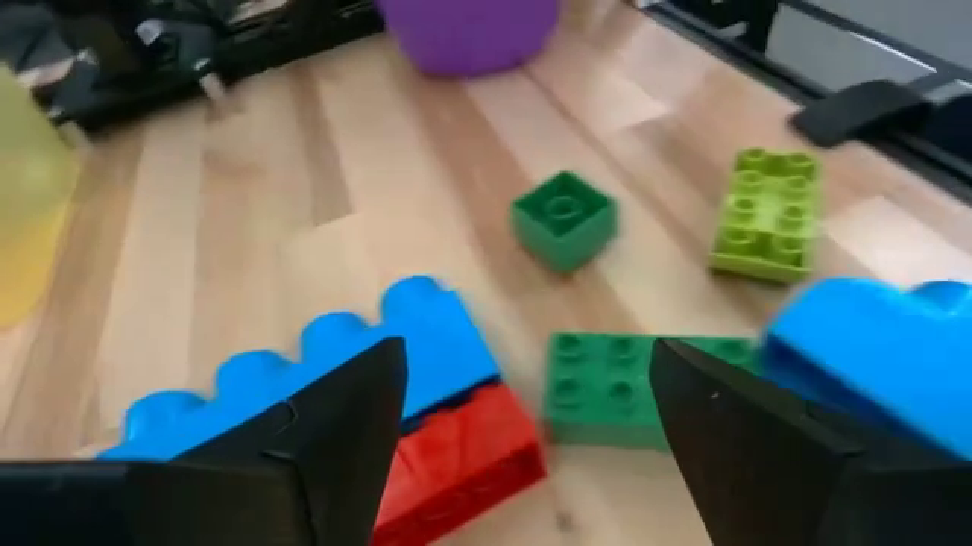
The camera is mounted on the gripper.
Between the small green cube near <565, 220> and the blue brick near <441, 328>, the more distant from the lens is the small green cube.
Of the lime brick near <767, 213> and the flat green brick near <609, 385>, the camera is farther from the lime brick.
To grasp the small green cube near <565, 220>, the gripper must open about 3.7 centimeters.
